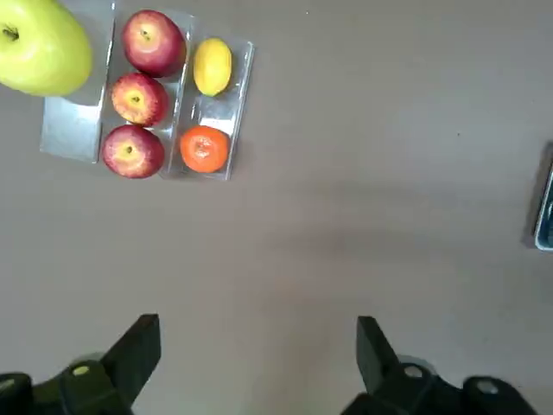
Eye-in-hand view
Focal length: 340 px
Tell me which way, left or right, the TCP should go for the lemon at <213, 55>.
left
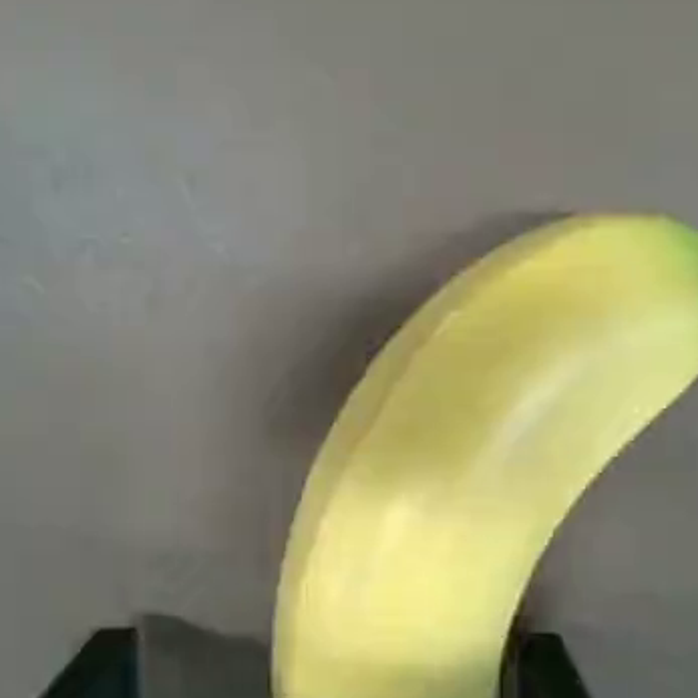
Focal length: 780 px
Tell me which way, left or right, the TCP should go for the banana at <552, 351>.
right
